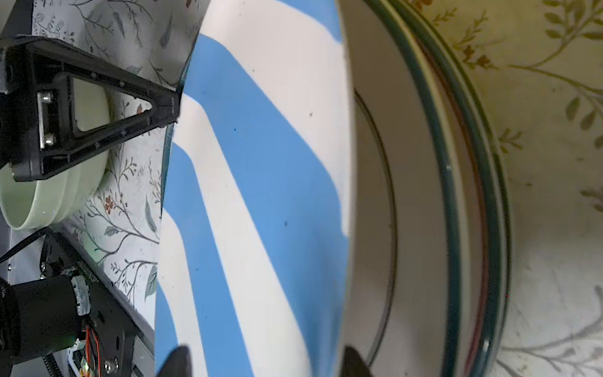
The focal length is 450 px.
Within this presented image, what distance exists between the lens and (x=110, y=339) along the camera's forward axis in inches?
15.37

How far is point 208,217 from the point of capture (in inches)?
6.57

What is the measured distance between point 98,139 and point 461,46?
0.18 m

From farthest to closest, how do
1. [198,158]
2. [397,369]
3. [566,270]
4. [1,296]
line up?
[1,296], [198,158], [566,270], [397,369]

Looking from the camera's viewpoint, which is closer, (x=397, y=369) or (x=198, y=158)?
(x=397, y=369)

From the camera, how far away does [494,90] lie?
16.3 cm

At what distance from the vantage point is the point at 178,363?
0.292 feet

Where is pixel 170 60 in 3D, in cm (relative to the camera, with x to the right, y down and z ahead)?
(-9.6, -8.7, 31.2)

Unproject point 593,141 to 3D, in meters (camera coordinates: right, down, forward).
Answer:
(0.088, -0.015, 0.145)

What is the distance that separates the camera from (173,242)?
0.20 metres

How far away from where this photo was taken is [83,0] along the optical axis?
42.0 centimetres

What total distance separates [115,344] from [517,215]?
1.105ft

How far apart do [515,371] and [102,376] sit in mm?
349

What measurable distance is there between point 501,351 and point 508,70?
0.09 meters

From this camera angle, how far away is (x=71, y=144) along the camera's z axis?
232 mm

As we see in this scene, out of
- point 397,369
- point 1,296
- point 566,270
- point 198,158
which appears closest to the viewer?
point 397,369

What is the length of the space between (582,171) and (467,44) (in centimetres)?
5.5

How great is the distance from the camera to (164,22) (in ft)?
1.03

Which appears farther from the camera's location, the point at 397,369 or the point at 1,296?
the point at 1,296

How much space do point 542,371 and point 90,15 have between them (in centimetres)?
42.9

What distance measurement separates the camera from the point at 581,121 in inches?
5.78

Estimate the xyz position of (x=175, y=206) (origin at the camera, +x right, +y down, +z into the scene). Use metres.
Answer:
(-0.059, 0.007, 0.208)
